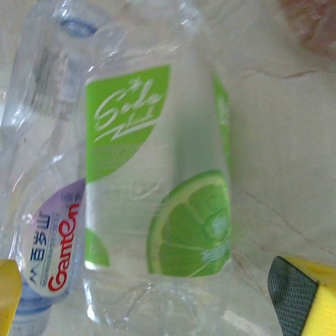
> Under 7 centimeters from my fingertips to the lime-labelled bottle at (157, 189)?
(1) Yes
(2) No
1
